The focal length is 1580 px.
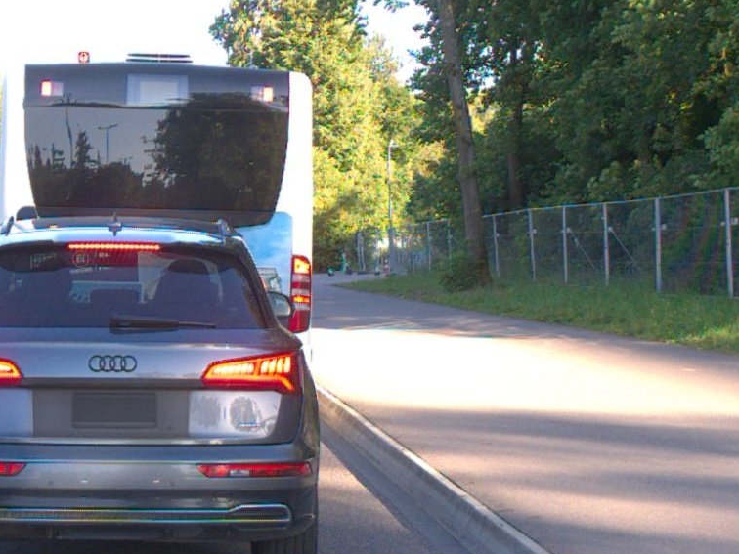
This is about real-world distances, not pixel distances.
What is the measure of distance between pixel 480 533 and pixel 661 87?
88.5 feet

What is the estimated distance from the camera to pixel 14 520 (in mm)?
6384

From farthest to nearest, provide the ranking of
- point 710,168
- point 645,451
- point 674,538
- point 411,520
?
point 710,168, point 645,451, point 411,520, point 674,538

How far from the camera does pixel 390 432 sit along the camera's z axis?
11950 millimetres

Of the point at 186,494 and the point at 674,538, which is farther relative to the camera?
the point at 674,538

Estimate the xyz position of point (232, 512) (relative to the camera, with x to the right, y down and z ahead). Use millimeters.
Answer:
(-563, 919, 6458)

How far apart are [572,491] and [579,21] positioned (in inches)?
1299

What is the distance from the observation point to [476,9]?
4499cm

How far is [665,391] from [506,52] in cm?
3457

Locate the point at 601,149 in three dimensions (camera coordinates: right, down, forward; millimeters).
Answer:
(5534, -2957, 39010)

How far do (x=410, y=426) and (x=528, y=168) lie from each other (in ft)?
138

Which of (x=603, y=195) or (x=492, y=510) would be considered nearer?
(x=492, y=510)

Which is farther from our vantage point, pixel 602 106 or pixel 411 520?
pixel 602 106

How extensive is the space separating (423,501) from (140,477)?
3542 millimetres

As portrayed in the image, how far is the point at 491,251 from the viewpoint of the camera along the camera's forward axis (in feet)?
154

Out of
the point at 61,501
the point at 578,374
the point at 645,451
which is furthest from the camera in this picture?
the point at 578,374

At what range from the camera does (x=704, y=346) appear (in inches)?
773

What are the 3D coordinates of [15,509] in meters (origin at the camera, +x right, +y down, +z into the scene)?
(-1.45, 0.91, 6.38)

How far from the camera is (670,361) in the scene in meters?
17.6

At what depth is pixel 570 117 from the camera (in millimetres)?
41813

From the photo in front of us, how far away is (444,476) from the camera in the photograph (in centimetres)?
976

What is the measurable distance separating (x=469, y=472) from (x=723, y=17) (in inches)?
844

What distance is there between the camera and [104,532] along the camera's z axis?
21.5ft
